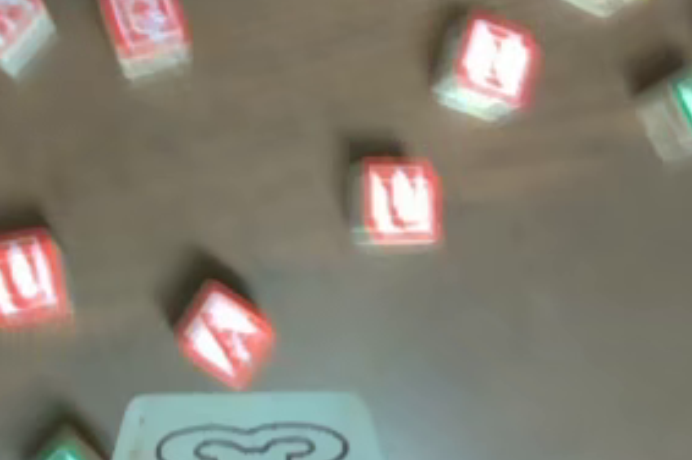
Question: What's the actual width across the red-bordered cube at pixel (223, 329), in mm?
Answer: approximately 37 millimetres

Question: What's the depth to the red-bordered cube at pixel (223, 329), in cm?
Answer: approximately 32.6 centimetres

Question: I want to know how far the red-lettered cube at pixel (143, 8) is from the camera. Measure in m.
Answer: approximately 0.328 metres

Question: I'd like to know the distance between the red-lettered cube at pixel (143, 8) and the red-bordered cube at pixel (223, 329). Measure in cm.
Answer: approximately 13.6 centimetres

